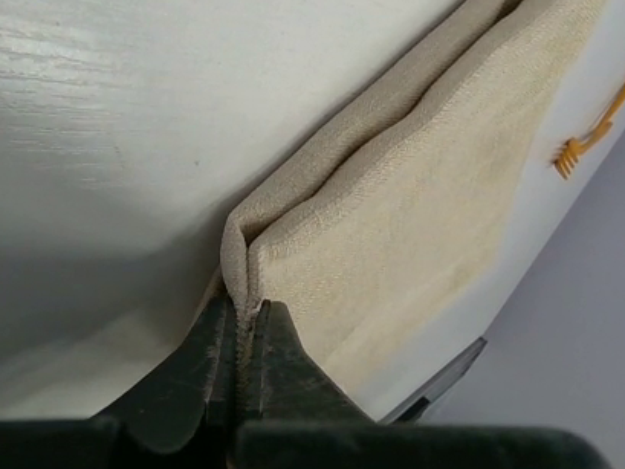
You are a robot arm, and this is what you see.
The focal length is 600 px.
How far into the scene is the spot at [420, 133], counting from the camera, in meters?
0.186
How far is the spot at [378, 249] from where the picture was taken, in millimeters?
239
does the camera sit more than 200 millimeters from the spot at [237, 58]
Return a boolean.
false
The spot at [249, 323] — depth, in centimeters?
12.6
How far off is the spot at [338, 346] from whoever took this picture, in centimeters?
28.4
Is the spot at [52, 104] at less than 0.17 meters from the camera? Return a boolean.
true
